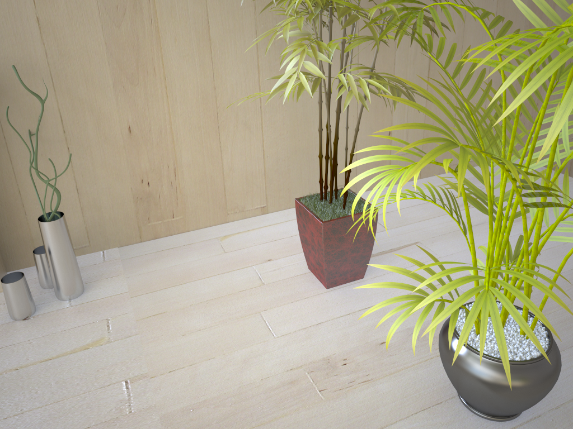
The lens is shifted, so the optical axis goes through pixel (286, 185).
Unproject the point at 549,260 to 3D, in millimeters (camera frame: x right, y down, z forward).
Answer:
(919, 263, 1733)

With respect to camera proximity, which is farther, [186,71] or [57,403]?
[186,71]

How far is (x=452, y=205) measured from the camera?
2154mm

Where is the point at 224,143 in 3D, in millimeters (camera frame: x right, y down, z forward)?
(-247, -163, 1963)

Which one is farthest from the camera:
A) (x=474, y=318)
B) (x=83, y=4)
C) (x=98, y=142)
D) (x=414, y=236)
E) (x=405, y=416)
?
(x=414, y=236)

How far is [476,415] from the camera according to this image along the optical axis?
1.15 metres

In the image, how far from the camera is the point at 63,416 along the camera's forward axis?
1.19 metres

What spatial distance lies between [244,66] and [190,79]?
0.21m

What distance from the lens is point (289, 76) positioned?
55.0 inches

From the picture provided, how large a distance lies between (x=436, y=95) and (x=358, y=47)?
19.4 inches

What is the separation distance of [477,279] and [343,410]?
511mm

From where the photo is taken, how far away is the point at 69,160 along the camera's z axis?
1482 mm

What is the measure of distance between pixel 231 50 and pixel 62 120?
646 mm

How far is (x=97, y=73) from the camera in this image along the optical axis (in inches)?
66.5

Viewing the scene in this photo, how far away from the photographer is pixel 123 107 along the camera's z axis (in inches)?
69.3

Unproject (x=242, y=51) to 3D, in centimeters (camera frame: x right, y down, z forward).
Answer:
(-17, -50, 186)

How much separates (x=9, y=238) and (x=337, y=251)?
116 cm

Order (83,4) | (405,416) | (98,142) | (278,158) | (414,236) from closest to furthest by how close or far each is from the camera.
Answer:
(405,416) < (83,4) < (98,142) < (414,236) < (278,158)

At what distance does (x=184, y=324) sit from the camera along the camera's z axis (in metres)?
1.49

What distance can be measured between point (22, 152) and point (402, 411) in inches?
56.3

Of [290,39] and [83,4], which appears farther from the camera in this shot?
[290,39]

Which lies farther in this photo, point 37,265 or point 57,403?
point 37,265

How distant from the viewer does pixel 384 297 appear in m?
1.57
